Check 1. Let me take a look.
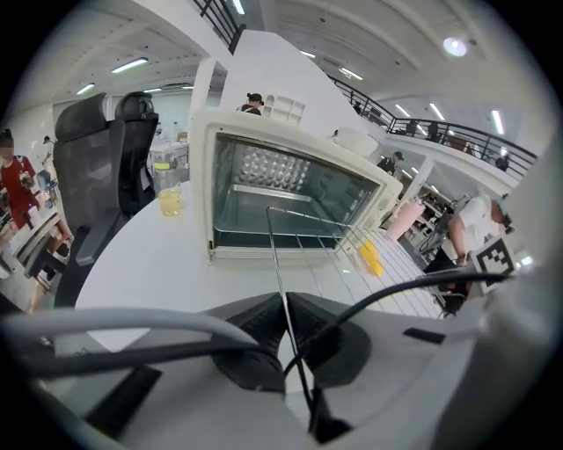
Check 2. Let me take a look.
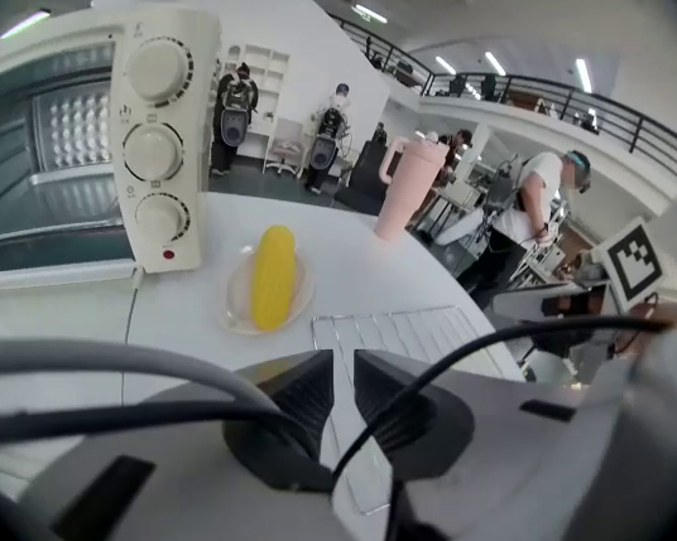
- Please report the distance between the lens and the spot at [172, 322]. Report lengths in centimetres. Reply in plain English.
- Around 15.9 centimeters.
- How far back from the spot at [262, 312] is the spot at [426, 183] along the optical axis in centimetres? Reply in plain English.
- I'd say 19.2 centimeters.
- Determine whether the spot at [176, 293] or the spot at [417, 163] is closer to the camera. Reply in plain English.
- It's the spot at [176, 293].
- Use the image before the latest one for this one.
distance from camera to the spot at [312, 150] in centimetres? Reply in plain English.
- Around 16.6 centimeters.
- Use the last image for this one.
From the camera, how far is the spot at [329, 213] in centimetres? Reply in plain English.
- It's about 48.5 centimeters away.
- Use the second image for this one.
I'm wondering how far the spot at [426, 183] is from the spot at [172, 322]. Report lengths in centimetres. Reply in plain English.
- Approximately 49.6 centimeters.
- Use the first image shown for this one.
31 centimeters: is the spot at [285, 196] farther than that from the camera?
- yep
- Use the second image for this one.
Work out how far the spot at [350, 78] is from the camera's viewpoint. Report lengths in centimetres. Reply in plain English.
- About 235.3 centimeters from the camera.
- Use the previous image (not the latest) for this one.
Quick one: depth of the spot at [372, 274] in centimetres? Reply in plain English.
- Its depth is about 36.2 centimeters.
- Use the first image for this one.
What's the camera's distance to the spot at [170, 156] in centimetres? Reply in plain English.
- 23.4 centimeters or so.
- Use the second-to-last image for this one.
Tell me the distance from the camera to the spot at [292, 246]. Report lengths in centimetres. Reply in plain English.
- Its depth is about 33.4 centimeters.
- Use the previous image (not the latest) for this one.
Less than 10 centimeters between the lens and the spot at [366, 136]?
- nope
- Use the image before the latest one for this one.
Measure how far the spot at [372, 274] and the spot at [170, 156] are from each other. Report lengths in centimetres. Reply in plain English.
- Straight line: 65.3 centimeters.
